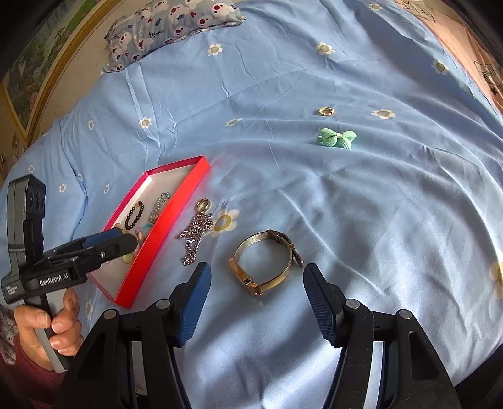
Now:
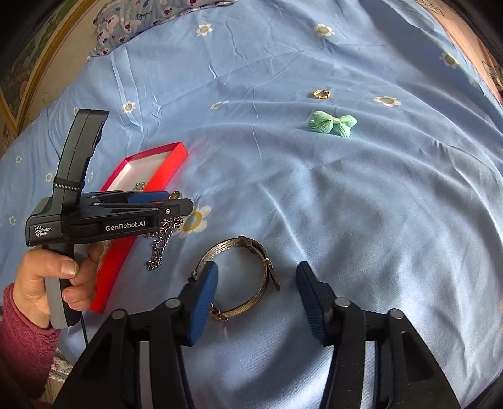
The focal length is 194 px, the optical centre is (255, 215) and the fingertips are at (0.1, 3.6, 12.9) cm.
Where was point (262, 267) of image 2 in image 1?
[287, 251]
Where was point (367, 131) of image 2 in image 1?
[366, 142]
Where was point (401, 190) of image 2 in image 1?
[394, 188]
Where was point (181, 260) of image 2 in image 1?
[216, 254]
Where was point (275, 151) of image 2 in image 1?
[289, 163]
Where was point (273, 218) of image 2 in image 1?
[294, 216]
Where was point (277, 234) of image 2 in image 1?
[298, 227]
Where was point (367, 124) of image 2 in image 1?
[365, 136]
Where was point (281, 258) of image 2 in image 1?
[302, 244]
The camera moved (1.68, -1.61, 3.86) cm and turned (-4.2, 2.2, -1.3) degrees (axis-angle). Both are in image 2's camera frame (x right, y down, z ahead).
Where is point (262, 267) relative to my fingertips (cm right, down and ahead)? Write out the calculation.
Match in image 1: (287, 251)
Lens distortion: small
Without the rotation = (287, 251) rotated by (4.2, -2.2, 1.3) degrees = (278, 237)
Shift in y = 237 − 267 = -30 px
Pixels from centre = 237 − 215 = 22 px
Depth = (focal length × move down − pixels from centre × move ahead) ÷ shift = (194 × (-1.61) − 22 × 3.86) ÷ (-30) = (-312.34 − 84.92) ÷ (-30) = -397.26 ÷ (-30) = 13.2 cm
Right of the camera = (x − centre x) × depth ÷ focal length = (262 − 255) × 13.2 ÷ 194 = 0.5 cm
Down from the camera = (y − centre y) × depth ÷ focal length = (267 − 215) × 13.2 ÷ 194 = 3.5 cm
From the fingertips = (right, down, depth) − fingertips = (0.5, 3.5, 13.2) − (0.1, 3.6, 12.9) = (0.4, -0.1, 0.3) cm
If I closed now, would that point be between the fingertips? yes
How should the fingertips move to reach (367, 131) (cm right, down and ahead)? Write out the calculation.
Match in image 1: (366, 142)
Lens distortion: too large to triangulate
Estimated depth ≈ 16.9 cm
Right of the camera ≈ 12.1 cm
Down from the camera ≈ -9.1 cm
From the fingertips = (right, down, depth) − fingertips = (12.1, -9.1, 16.9) − (0.1, 3.6, 12.9) = (12.0, -12.7, 4.0) cm
If I closed now, would that point be between the fingertips? no
